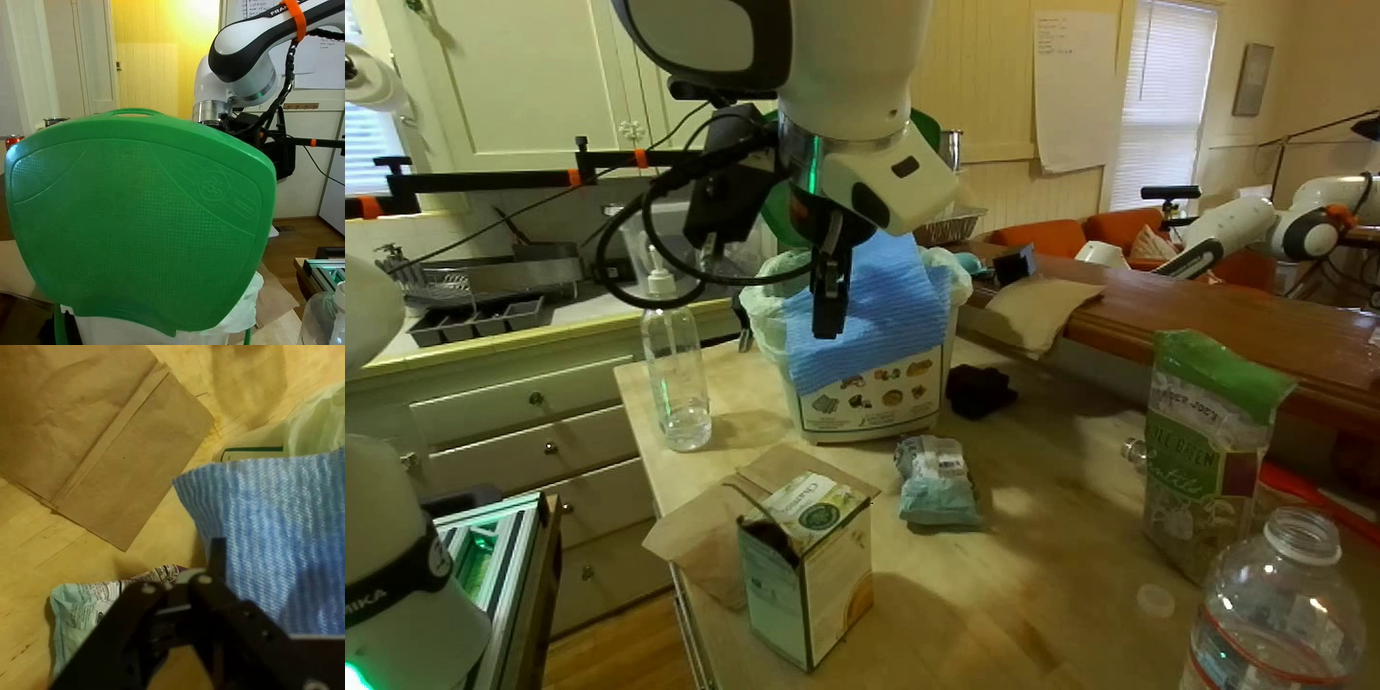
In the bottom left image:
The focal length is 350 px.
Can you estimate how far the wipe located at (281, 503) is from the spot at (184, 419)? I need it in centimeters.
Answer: 20.9 cm
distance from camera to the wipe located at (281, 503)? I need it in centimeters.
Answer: 17.6 cm
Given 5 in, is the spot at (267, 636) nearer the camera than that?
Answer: yep
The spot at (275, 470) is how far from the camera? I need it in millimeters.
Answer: 180 mm
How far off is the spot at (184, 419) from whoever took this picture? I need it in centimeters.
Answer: 35.8 cm
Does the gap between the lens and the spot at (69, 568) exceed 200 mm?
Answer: yep
